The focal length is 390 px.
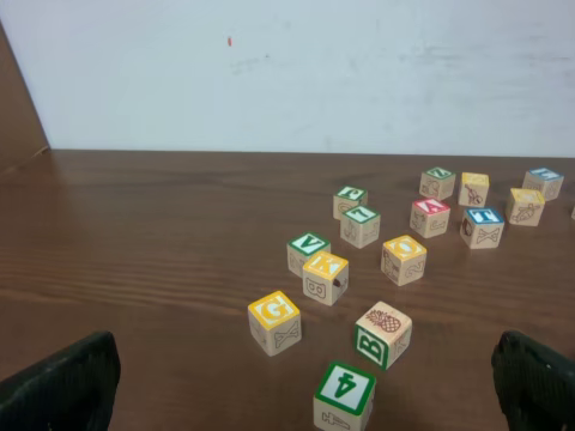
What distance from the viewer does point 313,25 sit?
0.53 metres

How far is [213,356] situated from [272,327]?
5.5 centimetres

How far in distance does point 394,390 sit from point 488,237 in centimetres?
19.8

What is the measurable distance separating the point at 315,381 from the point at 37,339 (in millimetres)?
228

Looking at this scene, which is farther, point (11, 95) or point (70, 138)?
point (70, 138)

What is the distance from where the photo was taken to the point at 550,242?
38.8 centimetres

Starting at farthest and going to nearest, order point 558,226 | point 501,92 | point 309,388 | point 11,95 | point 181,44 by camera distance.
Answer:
point 11,95, point 181,44, point 501,92, point 558,226, point 309,388

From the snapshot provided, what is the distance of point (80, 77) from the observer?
0.62 metres

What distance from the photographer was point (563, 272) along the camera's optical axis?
348 mm

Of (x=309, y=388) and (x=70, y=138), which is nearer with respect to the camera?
(x=309, y=388)

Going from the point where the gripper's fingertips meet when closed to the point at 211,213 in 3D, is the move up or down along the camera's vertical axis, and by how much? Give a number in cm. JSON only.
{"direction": "up", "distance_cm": 3.6}

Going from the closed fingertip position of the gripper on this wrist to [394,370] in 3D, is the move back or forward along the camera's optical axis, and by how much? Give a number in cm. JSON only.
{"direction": "forward", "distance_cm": 17.9}

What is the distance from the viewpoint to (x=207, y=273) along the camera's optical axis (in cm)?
37.8

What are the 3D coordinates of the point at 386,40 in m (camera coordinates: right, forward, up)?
(0.134, 0.521, 0.238)

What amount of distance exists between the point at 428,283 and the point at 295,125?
346mm

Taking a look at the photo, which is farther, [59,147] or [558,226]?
[59,147]

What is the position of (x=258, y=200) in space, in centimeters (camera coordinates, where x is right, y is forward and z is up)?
(-3.7, 49.8, 1.9)

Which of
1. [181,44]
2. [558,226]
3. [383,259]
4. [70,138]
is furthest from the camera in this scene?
[70,138]

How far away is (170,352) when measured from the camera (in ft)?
0.99

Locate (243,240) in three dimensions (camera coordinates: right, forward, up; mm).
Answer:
(-47, 423, -26)

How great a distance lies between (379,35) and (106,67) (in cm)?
41.4

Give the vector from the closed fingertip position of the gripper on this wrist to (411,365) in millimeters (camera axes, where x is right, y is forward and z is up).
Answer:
(87, 181, -74)

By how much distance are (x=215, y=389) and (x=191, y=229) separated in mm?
215

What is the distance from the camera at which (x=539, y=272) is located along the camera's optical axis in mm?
352

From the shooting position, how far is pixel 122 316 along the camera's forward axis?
33.6 cm

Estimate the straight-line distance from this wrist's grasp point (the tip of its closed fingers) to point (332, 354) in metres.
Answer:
0.21

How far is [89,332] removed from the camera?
323 mm
